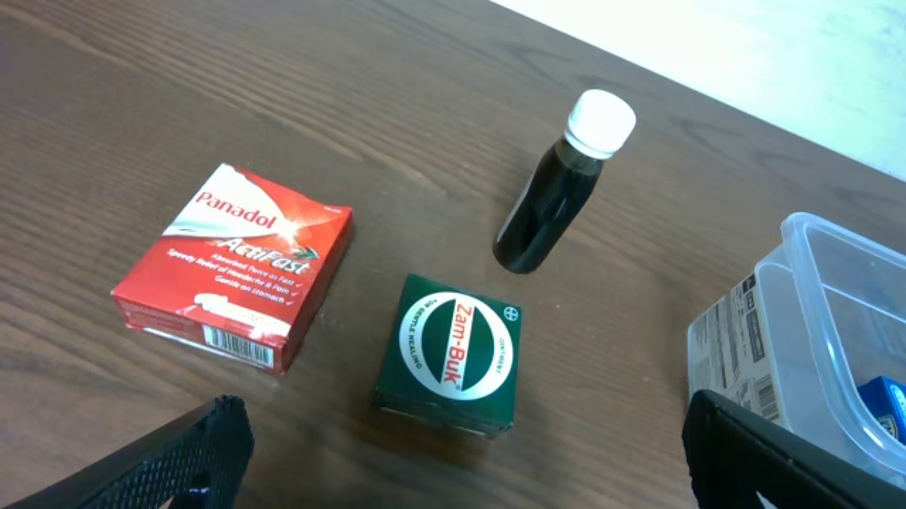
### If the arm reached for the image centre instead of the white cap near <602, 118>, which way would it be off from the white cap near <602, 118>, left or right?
left

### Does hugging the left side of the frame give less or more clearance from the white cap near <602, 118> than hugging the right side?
more

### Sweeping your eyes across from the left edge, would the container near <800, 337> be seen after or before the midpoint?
after

